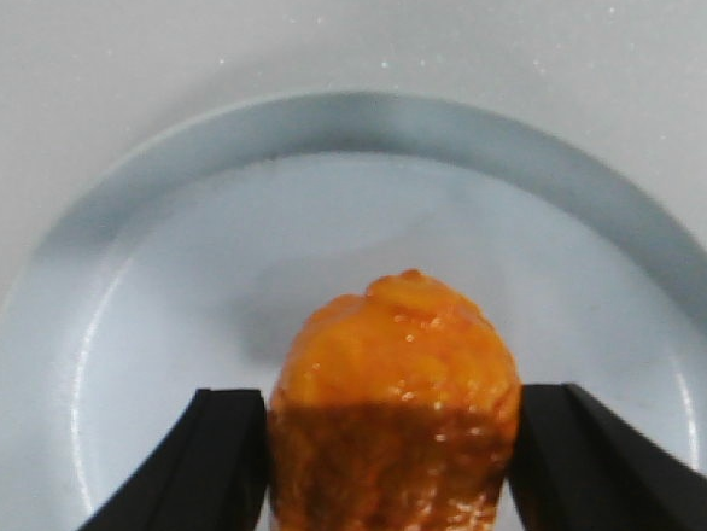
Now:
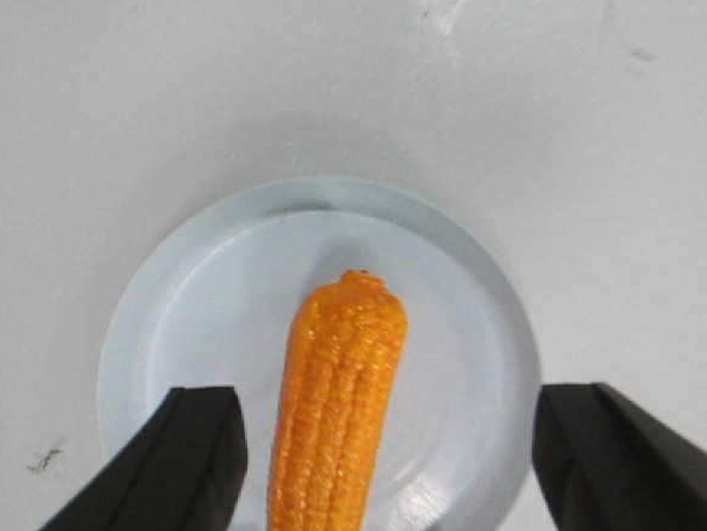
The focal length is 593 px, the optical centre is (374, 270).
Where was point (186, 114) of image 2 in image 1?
out of view
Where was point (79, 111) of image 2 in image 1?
out of view
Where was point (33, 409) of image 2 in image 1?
out of view
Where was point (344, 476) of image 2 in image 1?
out of view
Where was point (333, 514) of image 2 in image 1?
out of view
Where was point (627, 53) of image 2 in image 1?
out of view
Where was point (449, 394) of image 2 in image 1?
hidden
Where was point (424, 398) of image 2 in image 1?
hidden
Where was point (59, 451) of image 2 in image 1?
out of view
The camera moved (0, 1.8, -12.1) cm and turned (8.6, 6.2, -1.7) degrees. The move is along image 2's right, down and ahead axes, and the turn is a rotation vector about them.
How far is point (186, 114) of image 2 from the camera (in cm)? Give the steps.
In image 1: out of view, so can't triangulate
Depth ≈ 25.9 cm
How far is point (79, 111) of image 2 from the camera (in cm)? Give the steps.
In image 1: out of view, so can't triangulate
Depth ≈ 26.0 cm
